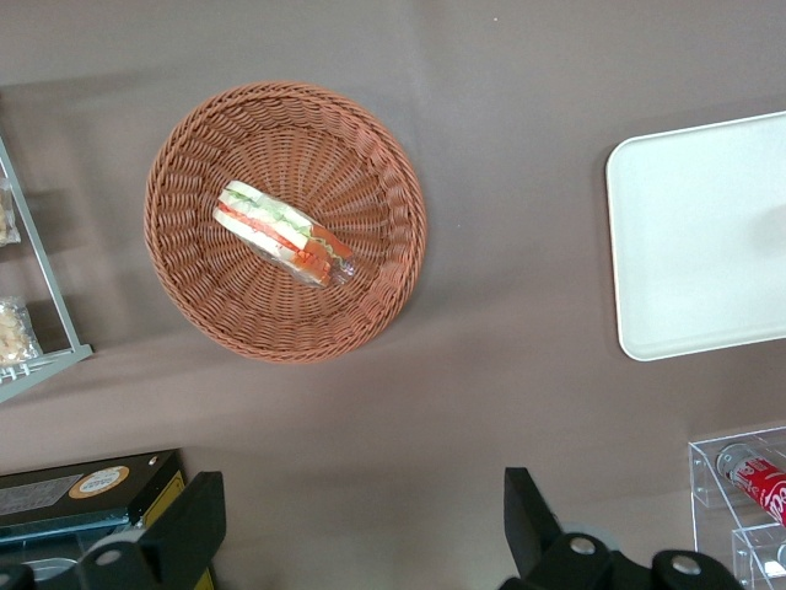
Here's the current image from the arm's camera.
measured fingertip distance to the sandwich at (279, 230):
12.5 in
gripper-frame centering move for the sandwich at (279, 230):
3.7 in left, 2.8 in up
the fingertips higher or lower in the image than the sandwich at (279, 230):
lower
